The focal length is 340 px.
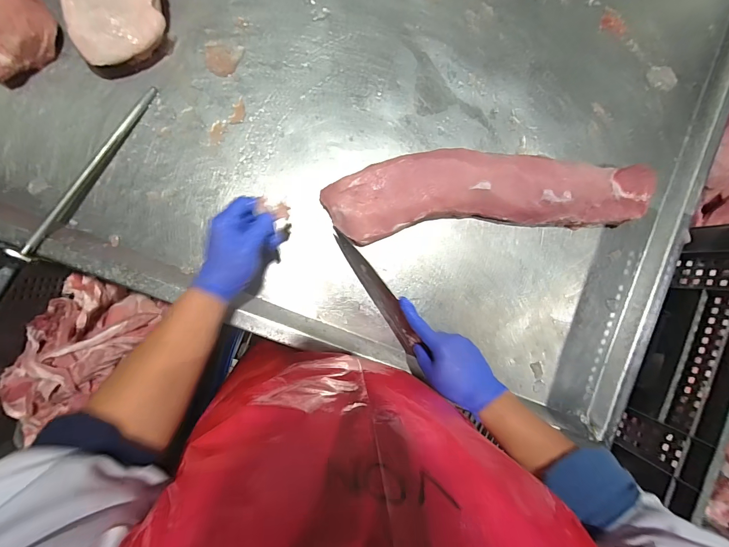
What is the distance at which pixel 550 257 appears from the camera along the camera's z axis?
60.7 centimetres

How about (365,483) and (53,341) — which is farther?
(53,341)

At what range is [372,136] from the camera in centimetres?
56.3

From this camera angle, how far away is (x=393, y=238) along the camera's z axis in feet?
1.906

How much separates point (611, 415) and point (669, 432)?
0.250ft

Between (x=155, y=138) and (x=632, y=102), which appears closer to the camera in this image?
(x=155, y=138)

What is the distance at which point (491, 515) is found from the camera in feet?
0.748

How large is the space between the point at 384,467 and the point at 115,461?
232 millimetres

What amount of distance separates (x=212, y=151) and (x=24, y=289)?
1.613 feet

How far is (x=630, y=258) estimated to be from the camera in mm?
622

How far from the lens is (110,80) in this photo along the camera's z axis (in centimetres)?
51.1

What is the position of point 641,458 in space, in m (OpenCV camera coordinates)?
(0.450, 0.301, 0.550)

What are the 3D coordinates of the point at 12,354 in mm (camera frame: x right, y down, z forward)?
(-697, 160, 671)

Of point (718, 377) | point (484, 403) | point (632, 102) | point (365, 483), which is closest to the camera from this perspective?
point (365, 483)

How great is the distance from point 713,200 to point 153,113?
1201 mm

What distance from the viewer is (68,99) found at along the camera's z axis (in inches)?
19.71

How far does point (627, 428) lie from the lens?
614 millimetres

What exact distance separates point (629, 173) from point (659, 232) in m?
0.146

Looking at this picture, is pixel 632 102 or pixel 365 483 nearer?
pixel 365 483

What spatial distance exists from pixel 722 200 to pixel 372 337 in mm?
922

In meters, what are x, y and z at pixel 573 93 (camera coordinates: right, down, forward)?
(0.371, -0.319, 0.600)

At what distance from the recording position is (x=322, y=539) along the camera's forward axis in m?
0.192

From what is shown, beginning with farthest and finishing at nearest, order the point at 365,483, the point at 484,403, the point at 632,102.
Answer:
the point at 632,102
the point at 484,403
the point at 365,483
